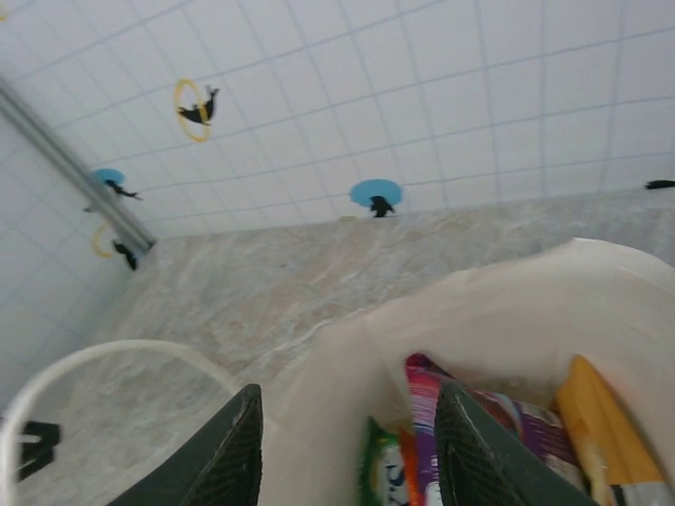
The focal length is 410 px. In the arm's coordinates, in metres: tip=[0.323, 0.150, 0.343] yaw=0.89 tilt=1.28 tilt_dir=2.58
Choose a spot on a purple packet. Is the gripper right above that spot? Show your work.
Purple packet: at (425, 414)
Spot straight below the gripper: below the image
Error right in the image ~ -0.008 m
Error up in the image ~ 0.059 m
Image right, in the arm's axes = (cos(yaw), sin(yaw)) = (cos(0.89), sin(0.89)) = (0.629, 0.777)
Image up, in the arm's axes = (-sin(yaw), cos(yaw)) = (-0.777, 0.629)
Move = error right * image right + error up * image up = -0.008 * (0.629, 0.777) + 0.059 * (-0.777, 0.629) = (-0.051, 0.031) m
Target = tip + move = (0.323, 0.150) + (-0.051, 0.031) = (0.272, 0.181) m
Distance to move = sqrt((-0.051)**2 + 0.031**2) = 0.060 m
Lined up (within 0.02 m)? 0.060 >= 0.02, so no
